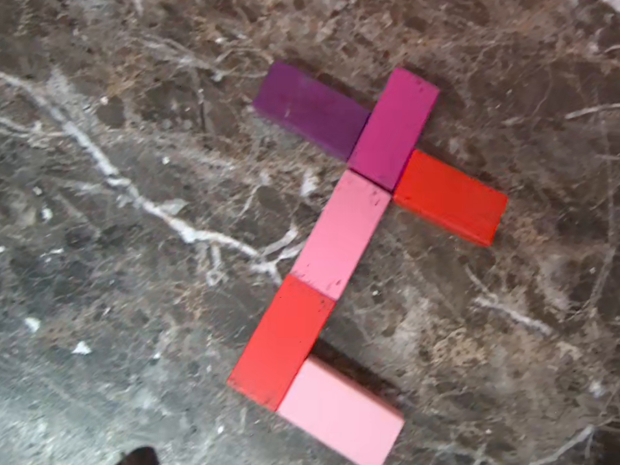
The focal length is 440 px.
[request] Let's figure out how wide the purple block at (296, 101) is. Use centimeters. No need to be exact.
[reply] 3 cm
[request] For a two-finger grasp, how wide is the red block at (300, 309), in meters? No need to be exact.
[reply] 0.03 m
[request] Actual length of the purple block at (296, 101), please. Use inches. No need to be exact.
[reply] 2 in
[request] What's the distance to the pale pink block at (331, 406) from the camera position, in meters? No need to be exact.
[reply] 0.23 m
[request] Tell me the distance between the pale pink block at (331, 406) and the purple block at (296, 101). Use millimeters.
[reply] 153 mm
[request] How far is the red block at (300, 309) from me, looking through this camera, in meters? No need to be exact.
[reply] 0.23 m
